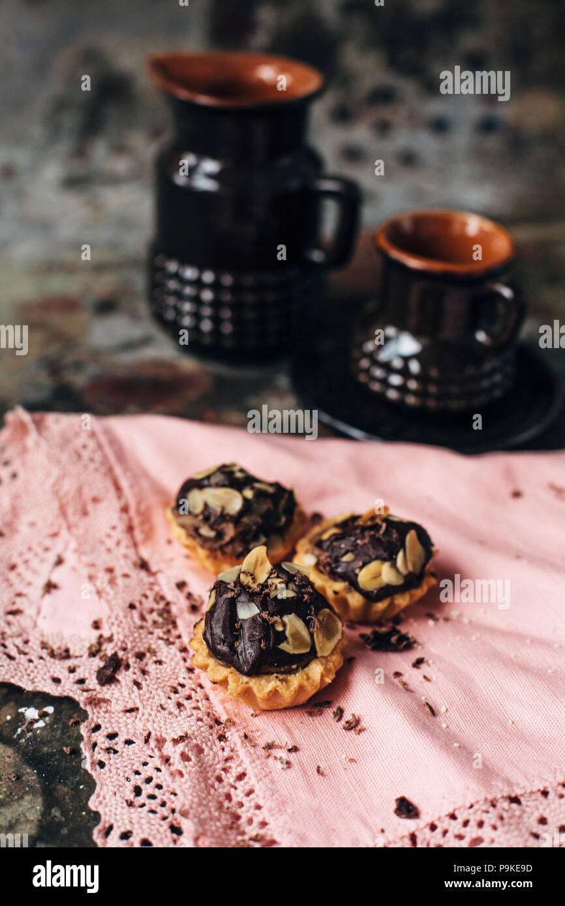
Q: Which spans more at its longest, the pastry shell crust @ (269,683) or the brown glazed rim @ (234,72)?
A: The brown glazed rim.
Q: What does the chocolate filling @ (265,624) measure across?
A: 52 mm.
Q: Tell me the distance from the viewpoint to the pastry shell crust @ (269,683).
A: 518 mm.
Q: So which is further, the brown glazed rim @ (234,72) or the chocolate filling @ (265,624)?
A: The brown glazed rim.
